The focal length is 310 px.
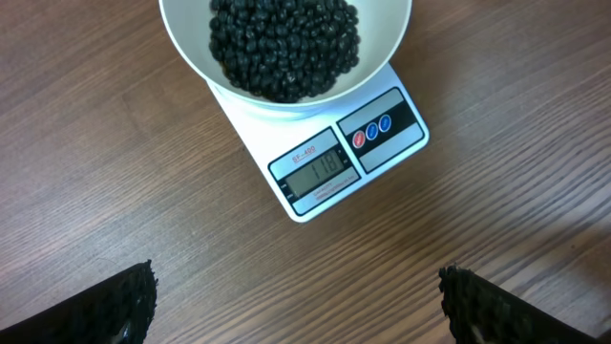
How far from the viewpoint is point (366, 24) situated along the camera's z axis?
259 mm

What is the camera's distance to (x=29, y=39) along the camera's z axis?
0.292 metres

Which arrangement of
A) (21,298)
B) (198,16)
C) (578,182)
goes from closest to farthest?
1. (198,16)
2. (21,298)
3. (578,182)

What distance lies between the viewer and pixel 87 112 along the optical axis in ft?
0.951

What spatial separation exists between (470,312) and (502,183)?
0.885 ft

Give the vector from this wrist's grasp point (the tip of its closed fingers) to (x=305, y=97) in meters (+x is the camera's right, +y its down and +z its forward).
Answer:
(0.001, -0.096, 0.162)

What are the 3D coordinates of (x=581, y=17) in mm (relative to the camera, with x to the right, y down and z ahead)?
(292, -164, 326)

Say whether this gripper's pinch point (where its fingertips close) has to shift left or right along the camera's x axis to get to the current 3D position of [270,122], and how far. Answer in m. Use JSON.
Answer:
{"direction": "left", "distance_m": 0.031}

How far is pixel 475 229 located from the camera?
0.993 feet

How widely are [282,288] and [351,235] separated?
0.081 meters

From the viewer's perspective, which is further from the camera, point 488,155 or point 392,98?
point 488,155

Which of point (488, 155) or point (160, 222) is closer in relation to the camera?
point (160, 222)

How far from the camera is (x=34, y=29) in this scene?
294mm

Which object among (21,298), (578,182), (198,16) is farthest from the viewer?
(578,182)

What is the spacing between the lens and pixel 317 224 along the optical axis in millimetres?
294

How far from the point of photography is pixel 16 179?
0.924ft

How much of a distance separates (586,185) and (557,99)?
0.304 ft

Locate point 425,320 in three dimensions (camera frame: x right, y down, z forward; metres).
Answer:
(0.113, 0.141, 0.294)

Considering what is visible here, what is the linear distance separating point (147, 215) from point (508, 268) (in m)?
0.350

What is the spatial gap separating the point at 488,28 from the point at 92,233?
0.439 m

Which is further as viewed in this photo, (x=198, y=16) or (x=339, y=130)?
(x=339, y=130)

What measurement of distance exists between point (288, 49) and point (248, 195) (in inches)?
5.28

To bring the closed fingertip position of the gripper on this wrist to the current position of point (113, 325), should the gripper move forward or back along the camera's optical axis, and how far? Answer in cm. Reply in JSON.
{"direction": "back", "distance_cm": 1.7}

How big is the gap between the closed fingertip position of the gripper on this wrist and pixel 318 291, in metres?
0.210

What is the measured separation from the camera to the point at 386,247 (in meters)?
0.296

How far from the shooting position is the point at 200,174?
0.291 metres

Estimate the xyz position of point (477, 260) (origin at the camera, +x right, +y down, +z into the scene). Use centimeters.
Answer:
(16.8, 8.6, 30.1)
